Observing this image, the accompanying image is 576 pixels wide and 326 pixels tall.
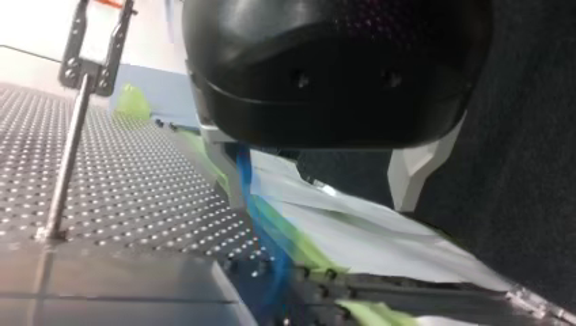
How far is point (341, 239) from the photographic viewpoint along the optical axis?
0.49 metres

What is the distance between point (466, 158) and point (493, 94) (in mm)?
114

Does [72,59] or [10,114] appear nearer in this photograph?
[72,59]

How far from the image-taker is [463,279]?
51.7 centimetres

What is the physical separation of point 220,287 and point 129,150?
0.36 metres

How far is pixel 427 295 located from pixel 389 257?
0.07 meters

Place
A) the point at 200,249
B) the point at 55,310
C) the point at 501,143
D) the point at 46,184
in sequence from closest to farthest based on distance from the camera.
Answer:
the point at 55,310 → the point at 200,249 → the point at 46,184 → the point at 501,143

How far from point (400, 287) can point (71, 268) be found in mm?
299

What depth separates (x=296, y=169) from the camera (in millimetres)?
1025

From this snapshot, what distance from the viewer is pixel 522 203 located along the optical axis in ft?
1.91

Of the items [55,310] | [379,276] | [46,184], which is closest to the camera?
[55,310]

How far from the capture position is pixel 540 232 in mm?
545

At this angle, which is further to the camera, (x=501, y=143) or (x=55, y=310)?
(x=501, y=143)

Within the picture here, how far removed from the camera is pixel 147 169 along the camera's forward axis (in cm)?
51.1

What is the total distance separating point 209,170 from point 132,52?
3.233 ft

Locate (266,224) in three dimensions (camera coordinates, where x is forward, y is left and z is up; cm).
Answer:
(45.1, 2.8, -5.3)

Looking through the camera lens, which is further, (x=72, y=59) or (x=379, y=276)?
(x=379, y=276)

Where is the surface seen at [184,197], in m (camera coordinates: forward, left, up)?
(0.451, 0.119, -0.024)

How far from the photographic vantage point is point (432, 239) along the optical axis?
0.71m

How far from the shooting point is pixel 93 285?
0.783ft

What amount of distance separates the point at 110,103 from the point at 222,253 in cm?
67.3

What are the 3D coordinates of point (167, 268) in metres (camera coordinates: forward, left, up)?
(0.288, 0.087, -0.064)

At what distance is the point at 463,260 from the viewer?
64.6 centimetres
